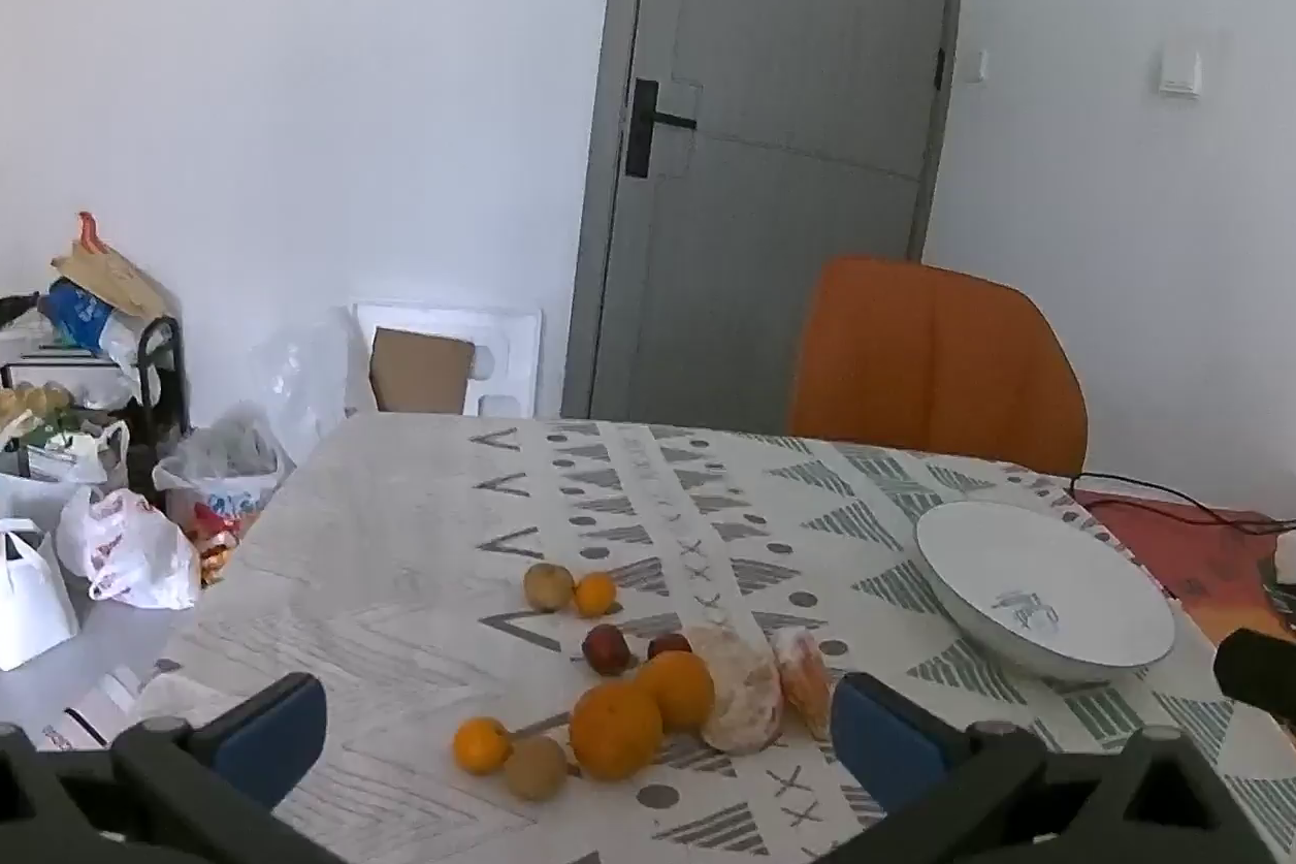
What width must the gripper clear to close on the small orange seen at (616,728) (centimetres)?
About 4.0 cm, judging by the image.

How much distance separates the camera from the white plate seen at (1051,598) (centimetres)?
Estimated at 48.8 cm.

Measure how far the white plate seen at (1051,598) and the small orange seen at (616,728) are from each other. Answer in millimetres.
roughly 374 mm

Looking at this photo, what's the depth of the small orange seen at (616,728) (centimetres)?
About 31.5 cm from the camera.

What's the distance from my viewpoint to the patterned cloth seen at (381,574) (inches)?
The depth is 17.4 in.

